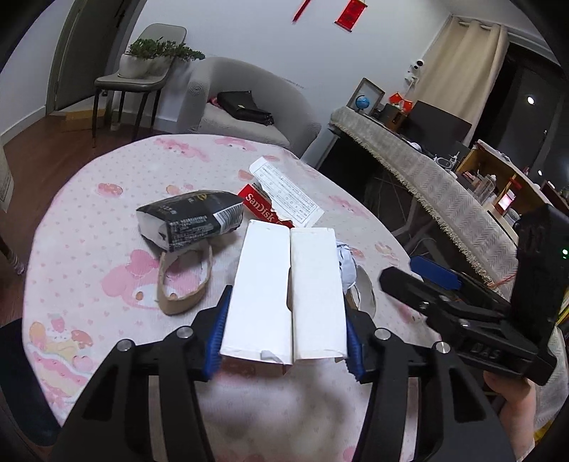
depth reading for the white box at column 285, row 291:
10 cm
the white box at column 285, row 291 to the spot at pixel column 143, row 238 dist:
12 cm
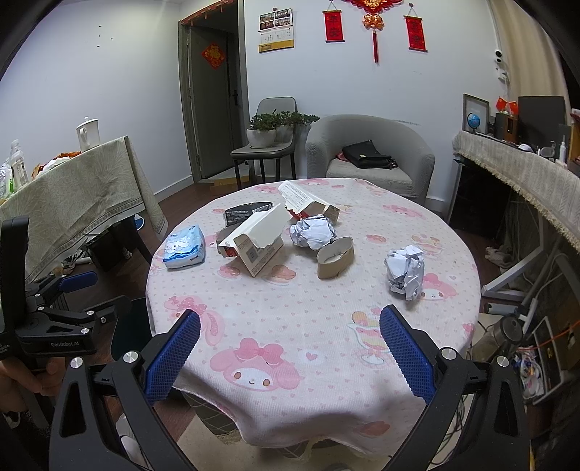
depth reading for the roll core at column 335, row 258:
24 cm
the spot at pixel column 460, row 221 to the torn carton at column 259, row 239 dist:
163 cm
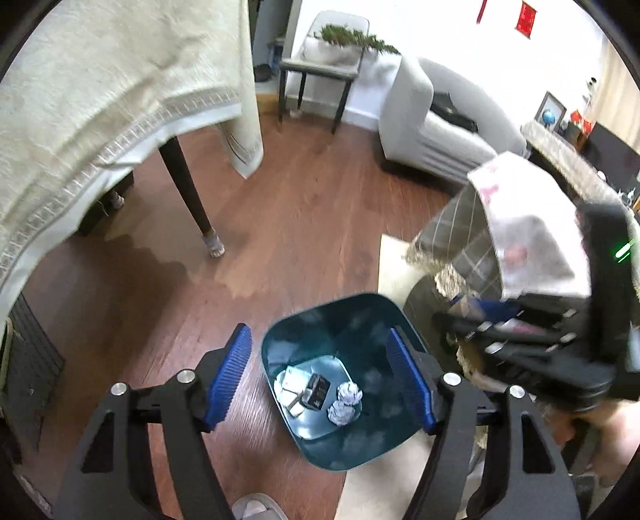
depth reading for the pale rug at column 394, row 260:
82 cm
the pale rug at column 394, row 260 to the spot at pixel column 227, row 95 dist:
71 cm
